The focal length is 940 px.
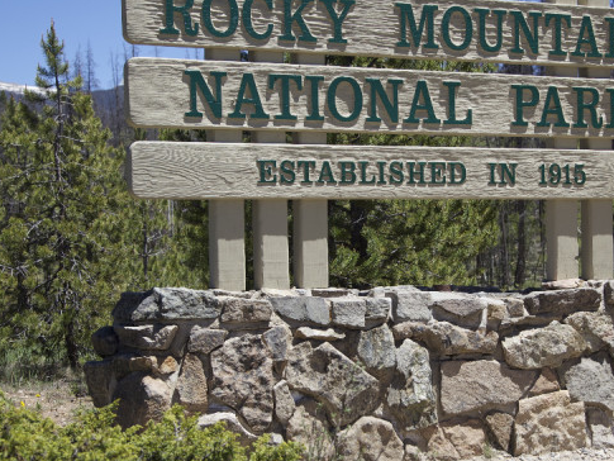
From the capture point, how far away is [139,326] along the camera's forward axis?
5.58m

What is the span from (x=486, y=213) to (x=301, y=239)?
495 cm

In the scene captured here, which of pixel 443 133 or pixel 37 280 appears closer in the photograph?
pixel 443 133

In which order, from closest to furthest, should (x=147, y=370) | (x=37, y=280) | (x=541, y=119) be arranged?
1. (x=147, y=370)
2. (x=541, y=119)
3. (x=37, y=280)

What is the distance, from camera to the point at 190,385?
5.56 m

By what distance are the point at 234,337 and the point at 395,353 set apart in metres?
1.02

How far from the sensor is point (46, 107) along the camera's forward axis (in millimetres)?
12816

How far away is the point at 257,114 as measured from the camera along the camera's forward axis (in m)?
5.94

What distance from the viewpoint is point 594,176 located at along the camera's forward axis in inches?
258

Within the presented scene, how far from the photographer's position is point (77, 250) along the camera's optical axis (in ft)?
39.8

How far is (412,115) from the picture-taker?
20.4 ft

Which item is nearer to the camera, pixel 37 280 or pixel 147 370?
pixel 147 370

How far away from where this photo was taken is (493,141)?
22391 mm

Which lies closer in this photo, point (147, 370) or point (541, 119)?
point (147, 370)

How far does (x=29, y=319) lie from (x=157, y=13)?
22.0 ft

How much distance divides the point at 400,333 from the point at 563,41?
2.44m

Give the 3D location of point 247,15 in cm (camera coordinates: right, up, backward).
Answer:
(-36, 132, -596)

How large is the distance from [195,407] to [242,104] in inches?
73.3

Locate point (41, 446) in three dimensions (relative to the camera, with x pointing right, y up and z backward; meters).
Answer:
(-0.91, -0.75, -3.32)

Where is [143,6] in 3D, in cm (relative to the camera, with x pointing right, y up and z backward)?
(-95, 132, -578)

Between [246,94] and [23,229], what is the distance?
260 inches

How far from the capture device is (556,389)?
20.5 ft

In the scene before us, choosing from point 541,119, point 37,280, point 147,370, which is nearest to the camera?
point 147,370
